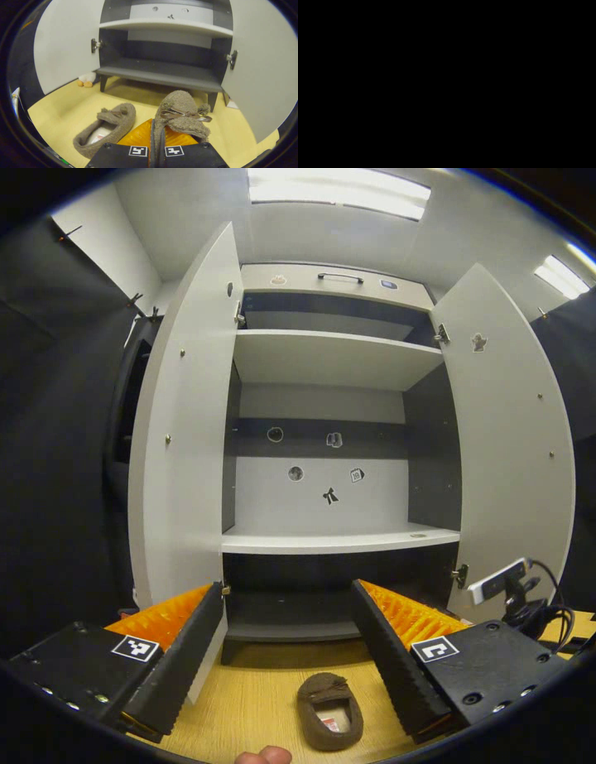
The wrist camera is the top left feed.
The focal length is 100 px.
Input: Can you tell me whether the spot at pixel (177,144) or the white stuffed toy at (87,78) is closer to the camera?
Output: spot at pixel (177,144)
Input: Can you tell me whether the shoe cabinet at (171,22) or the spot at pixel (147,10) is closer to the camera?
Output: shoe cabinet at (171,22)
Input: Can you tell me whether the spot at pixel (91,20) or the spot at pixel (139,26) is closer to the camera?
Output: spot at pixel (91,20)
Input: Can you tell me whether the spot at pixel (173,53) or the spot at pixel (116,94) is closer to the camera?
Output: spot at pixel (116,94)
